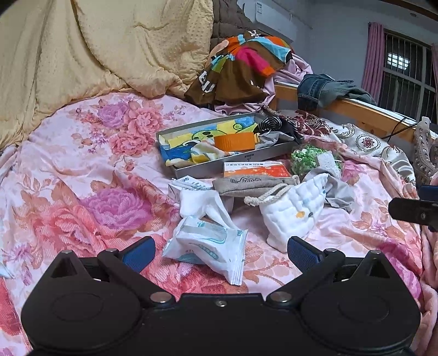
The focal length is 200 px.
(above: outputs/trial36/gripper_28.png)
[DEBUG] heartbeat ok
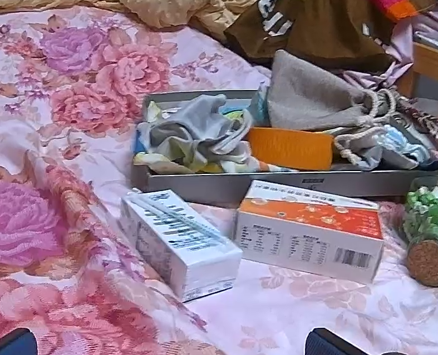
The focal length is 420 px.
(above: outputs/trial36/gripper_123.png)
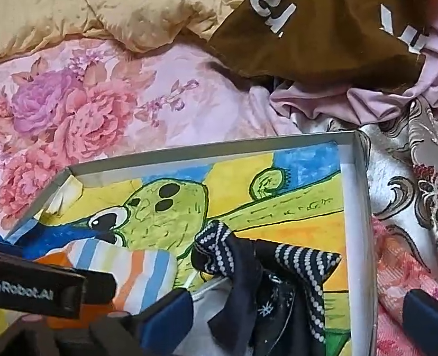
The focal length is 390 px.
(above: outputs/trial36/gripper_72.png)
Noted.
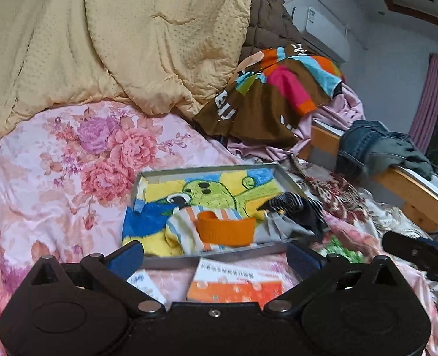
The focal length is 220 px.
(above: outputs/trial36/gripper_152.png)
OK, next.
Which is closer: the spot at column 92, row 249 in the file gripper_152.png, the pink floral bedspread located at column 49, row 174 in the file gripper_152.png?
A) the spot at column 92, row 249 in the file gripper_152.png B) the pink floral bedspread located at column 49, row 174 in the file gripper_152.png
A) the spot at column 92, row 249 in the file gripper_152.png
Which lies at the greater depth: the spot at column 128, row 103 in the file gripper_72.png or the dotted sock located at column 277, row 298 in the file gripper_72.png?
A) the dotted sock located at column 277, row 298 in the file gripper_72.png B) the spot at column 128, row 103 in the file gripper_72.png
B) the spot at column 128, row 103 in the file gripper_72.png
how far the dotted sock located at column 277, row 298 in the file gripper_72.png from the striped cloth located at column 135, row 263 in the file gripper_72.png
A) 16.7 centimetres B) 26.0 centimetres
A) 16.7 centimetres
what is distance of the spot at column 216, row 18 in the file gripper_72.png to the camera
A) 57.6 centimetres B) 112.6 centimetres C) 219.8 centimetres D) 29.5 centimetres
A) 57.6 centimetres
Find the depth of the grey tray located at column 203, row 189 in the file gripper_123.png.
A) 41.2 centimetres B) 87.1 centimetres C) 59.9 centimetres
A) 41.2 centimetres
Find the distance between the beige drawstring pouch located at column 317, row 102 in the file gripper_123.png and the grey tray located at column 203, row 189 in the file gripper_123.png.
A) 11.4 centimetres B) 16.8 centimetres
B) 16.8 centimetres
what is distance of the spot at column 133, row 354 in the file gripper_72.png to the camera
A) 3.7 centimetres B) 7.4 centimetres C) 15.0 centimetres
B) 7.4 centimetres
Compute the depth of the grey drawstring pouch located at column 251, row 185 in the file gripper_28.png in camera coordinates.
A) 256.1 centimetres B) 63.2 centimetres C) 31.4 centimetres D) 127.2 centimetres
C) 31.4 centimetres
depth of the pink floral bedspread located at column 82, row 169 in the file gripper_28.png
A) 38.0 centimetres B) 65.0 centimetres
A) 38.0 centimetres
